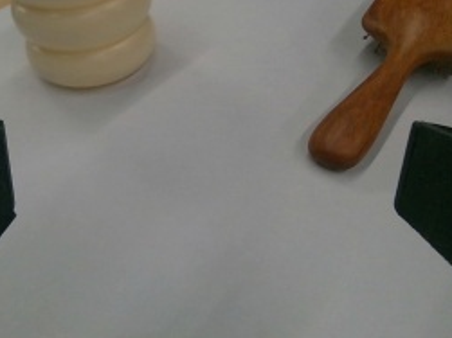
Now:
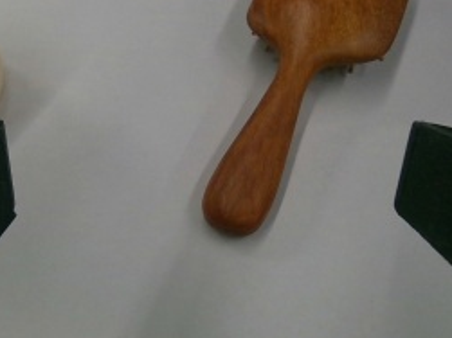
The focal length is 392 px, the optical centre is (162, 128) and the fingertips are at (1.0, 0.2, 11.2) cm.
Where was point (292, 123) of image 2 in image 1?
[394, 94]
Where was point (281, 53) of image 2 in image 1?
[390, 45]
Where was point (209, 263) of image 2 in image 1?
[308, 186]
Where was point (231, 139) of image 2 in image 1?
[338, 102]
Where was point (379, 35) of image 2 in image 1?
out of view
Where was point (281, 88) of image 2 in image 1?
[388, 69]
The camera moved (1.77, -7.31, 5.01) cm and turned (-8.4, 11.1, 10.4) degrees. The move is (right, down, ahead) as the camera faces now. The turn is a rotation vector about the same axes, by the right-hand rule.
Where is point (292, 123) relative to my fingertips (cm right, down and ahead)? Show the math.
Match in image 1: (394, 94)
Lens distortion: small
With the camera's turn undone = (394, 94) rotated by (8.4, -11.1, -10.4) degrees = (292, 8)
Shift in y = 8 - 123 = -115 px
Pixels from centre = 8 - 128 = -120 px
Depth = (focal length * move down - pixels from centre * move ahead) / shift = (392 * (-7.31) - (-120) * 5.01) / (-115) = (-2865.52 - (-601.2)) / (-115) = -2264.32 / (-115) = 19.7 cm
Right of the camera = (x - centre x) * depth / focal length = (292 - 162) * 19.7 / 392 = 6.5 cm
Down from the camera = (y - centre y) * depth / focal length = (123 - 128) * 19.7 / 392 = -0.3 cm
From the fingertips = (right, down, depth) - fingertips = (6.5, -0.3, 19.7) - (1.0, 0.2, 11.2) = (5.5, -0.5, 8.5) cm
Between the fingers? no
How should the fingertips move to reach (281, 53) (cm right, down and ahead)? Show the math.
Match in image 1: (390, 45)
Lens distortion: small
With the camera's turn undone = (390, 45) rotated by (8.4, -11.1, -10.4) degrees = (284, -40)
Shift in y = -40 - 53 = -93 px
Pixels from centre = -40 - 128 = -168 px
Depth = (focal length * move down - pixels from centre * move ahead) / shift = (392 * (-7.31) - (-168) * 5.01) / (-93) = (-2865.52 - (-841.68)) / (-93) = -2023.84 / (-93) = 21.8 cm
Right of the camera = (x - centre x) * depth / focal length = (281 - 162) * 21.8 / 392 = 6.6 cm
Down from the camera = (y - centre y) * depth / focal length = (53 - 128) * 21.8 / 392 = -4.2 cm
From the fingertips = (right, down, depth) - fingertips = (6.6, -4.2, 21.8) - (1.0, 0.2, 11.2) = (5.6, -4.4, 10.6) cm
Between the fingers? no
